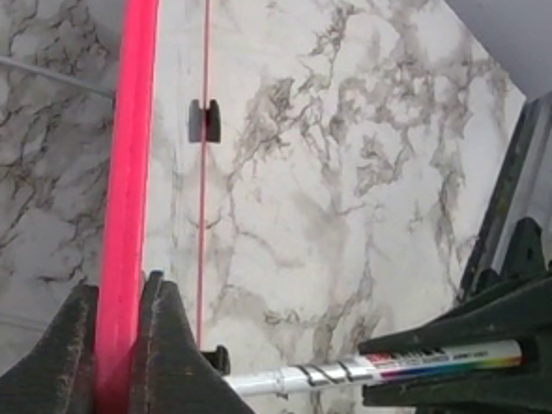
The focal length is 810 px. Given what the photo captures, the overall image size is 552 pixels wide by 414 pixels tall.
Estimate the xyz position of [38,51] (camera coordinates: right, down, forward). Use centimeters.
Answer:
(-14.0, -9.1, 46.0)

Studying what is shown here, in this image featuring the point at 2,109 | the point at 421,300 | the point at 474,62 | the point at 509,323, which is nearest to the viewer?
the point at 509,323

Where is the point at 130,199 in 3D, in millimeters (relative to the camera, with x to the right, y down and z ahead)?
(-24, -1, 127)

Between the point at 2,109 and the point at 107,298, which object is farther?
the point at 2,109

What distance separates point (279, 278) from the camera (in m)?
0.52

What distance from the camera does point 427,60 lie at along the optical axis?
2.553 feet

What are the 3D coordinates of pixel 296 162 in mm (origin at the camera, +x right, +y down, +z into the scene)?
(12, -32, 584)

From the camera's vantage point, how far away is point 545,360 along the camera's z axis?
12.10 inches

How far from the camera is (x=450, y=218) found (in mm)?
689

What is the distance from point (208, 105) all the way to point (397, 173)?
19.2 centimetres

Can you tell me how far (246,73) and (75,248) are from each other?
220 millimetres

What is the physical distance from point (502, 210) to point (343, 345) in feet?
0.89

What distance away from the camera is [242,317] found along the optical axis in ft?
1.60

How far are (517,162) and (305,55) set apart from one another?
10.56 inches

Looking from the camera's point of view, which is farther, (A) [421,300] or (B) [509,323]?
(A) [421,300]

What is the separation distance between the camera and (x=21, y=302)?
1.270 feet

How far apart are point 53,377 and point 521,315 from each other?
0.748 ft

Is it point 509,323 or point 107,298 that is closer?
point 107,298

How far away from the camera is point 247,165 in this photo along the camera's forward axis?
0.55m

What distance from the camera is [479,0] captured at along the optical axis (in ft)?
2.89

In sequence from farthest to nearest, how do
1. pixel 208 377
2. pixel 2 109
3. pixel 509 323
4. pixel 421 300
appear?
1. pixel 421 300
2. pixel 2 109
3. pixel 509 323
4. pixel 208 377

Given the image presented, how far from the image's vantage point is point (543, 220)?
0.79 meters

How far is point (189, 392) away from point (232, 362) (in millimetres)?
381
